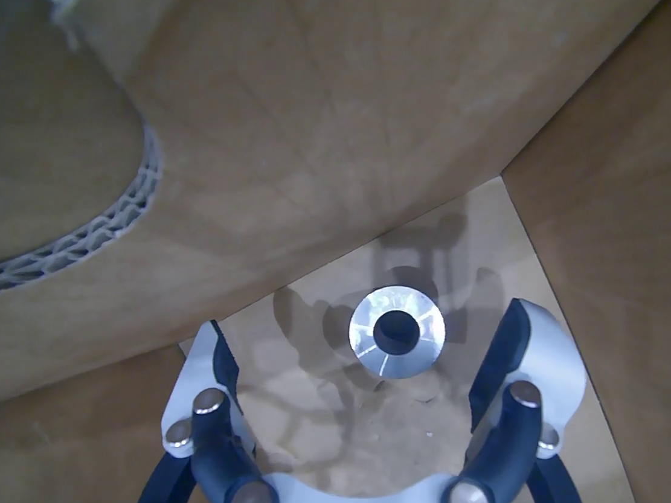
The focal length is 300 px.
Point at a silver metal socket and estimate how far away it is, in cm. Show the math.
Location: (430, 329)
Edges: (374, 374), (419, 291)
Size in pixels = √((419 − 374)² + (374 − 291)²) = 94 px
Physical size ≈ 4.0 cm
Distance = focal length × physical size ÷ size in pixels = 300 × 4.0 ÷ 94 = 12.8 cm
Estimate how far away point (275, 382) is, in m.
0.189
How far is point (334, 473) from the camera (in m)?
0.190
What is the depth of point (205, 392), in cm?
8.8
